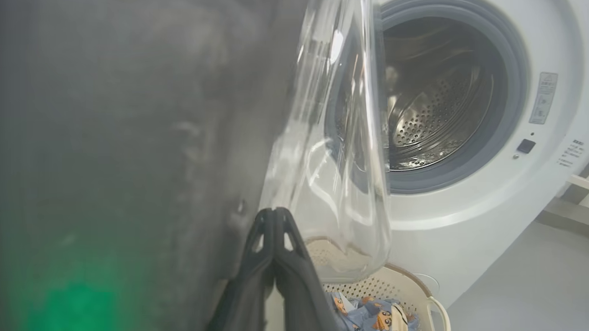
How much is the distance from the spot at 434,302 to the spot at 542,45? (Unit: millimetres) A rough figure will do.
461
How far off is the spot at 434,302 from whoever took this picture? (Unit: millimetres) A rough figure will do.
529
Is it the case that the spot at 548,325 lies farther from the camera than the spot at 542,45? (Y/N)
Y
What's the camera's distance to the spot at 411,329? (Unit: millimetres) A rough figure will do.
500
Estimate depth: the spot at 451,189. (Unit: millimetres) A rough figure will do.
522
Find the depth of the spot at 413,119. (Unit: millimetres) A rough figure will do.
494
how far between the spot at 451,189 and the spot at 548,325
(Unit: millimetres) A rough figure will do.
603
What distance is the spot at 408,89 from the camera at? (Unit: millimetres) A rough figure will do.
468
